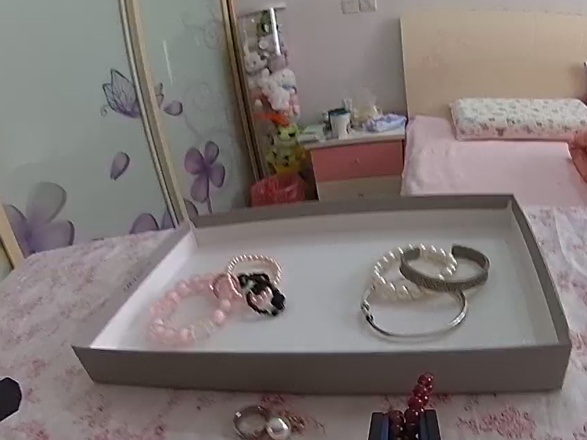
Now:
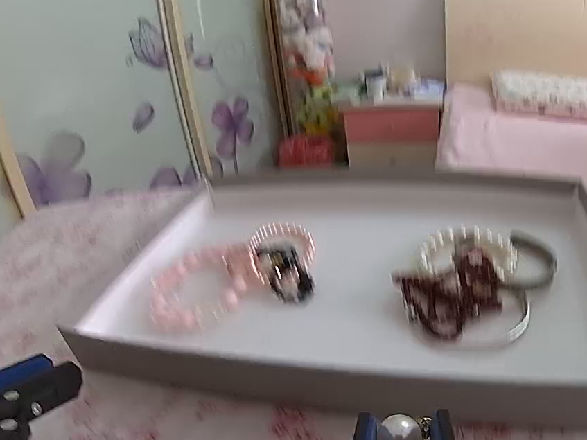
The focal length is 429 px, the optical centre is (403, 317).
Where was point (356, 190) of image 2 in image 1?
[322, 220]
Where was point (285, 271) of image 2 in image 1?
[260, 292]
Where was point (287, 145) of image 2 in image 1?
[259, 186]
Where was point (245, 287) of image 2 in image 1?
[230, 306]
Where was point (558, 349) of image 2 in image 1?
[491, 332]
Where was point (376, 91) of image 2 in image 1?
[340, 128]
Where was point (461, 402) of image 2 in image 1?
[406, 373]
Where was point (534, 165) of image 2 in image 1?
[494, 187]
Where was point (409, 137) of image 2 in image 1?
[375, 171]
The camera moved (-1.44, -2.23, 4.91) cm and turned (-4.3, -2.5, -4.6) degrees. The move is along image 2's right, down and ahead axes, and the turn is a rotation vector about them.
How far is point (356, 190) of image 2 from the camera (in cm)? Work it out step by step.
Same point in image 1: (322, 220)
Lens distortion: small
Without the rotation = (322, 220) rotated by (4.3, 2.5, 4.6) degrees = (349, 181)
Disparity in y = 181 - 190 = -9 px, too small to triangulate
Depth by eye ≈ 33.4 cm
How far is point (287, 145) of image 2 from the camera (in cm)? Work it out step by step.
Same point in image 1: (259, 186)
Lens distortion: too large to triangulate
Depth by eye ≈ 188.3 cm
